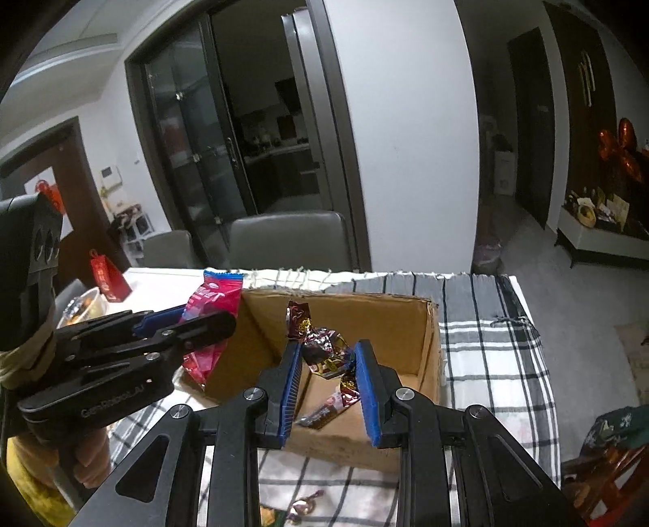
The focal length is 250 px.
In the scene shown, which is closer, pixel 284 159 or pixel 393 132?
pixel 393 132

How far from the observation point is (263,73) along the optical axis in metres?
2.475

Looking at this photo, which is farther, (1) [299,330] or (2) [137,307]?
(2) [137,307]

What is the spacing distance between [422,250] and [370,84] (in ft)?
2.955

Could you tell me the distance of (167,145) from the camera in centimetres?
139.4

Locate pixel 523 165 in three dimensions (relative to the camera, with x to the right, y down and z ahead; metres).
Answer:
(2.295, -1.346, 2.051)

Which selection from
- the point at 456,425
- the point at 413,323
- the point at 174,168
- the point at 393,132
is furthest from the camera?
the point at 174,168

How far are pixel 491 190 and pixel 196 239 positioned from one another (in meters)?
3.384

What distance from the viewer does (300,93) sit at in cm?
115.3

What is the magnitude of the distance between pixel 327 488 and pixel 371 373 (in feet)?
0.803

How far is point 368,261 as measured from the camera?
4.802 feet

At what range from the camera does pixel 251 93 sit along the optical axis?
2713 millimetres

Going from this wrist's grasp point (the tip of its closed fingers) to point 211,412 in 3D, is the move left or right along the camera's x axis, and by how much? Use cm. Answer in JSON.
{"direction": "left", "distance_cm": 4.1}

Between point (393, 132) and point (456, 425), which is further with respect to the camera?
point (393, 132)

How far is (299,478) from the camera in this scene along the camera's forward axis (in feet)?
0.759

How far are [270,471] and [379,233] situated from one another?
1.238 m

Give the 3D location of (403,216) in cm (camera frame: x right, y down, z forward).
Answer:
(38.5, -32.2, 122.1)

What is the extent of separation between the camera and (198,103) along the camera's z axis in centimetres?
115.0

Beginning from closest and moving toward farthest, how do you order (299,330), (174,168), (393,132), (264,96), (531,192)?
1. (299,330)
2. (393,132)
3. (174,168)
4. (531,192)
5. (264,96)

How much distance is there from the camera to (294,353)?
0.109m

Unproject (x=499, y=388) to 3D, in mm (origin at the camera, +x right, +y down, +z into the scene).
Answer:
(240, 153, 265)

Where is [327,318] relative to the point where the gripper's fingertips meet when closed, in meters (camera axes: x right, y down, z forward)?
(-0.002, 0.009, 0.154)

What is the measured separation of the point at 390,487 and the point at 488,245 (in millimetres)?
1550

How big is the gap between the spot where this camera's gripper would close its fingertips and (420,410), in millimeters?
68

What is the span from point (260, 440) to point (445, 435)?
57 millimetres

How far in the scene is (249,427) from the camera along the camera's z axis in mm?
62

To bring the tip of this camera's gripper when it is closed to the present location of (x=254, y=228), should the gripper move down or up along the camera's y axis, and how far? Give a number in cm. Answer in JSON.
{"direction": "up", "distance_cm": 17.8}
